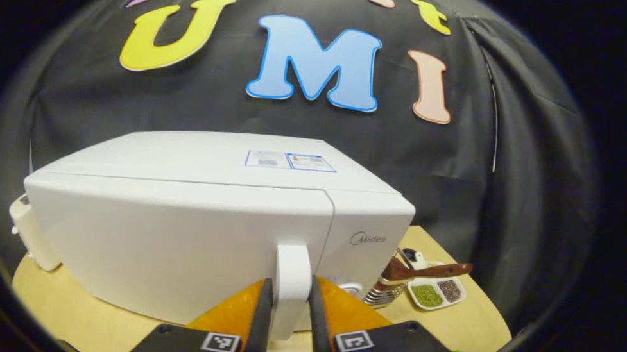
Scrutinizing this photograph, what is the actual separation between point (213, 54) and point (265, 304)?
56.8 cm

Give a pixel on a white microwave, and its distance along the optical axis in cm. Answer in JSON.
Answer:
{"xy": [183, 237], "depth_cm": 11.1}

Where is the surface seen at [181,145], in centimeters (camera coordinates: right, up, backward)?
(-16.4, 4.7, -21.6)

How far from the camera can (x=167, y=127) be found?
40.9cm

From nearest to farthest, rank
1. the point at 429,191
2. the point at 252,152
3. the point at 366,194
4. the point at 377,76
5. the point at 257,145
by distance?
the point at 366,194
the point at 252,152
the point at 257,145
the point at 377,76
the point at 429,191

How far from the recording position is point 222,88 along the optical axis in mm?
425

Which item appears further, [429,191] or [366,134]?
[429,191]

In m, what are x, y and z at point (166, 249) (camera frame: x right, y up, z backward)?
(-0.104, -0.059, -0.111)

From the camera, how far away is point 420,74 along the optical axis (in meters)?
0.523

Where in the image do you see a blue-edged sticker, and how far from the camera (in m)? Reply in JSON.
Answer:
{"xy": [291, 160], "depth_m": 0.214}

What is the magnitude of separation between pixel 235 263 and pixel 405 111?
614 mm

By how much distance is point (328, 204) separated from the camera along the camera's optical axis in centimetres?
13.4

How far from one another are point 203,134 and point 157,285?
0.272 m

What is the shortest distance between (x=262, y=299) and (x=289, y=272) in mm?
26

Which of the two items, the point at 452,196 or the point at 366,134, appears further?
the point at 452,196

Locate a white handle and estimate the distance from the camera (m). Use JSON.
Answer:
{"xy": [293, 288], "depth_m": 0.104}

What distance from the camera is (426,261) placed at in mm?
440

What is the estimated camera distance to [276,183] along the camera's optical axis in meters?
0.148

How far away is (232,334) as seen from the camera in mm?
59

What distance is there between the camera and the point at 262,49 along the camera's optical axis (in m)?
0.420
